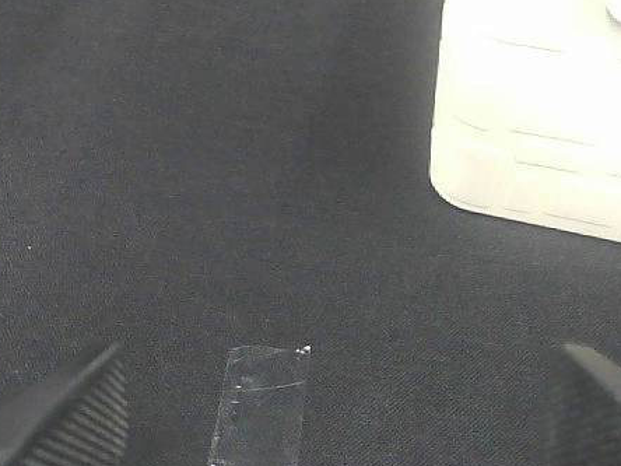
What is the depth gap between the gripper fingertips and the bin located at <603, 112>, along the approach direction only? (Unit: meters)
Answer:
Roughly 0.249 meters
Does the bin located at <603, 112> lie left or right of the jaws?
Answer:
Right
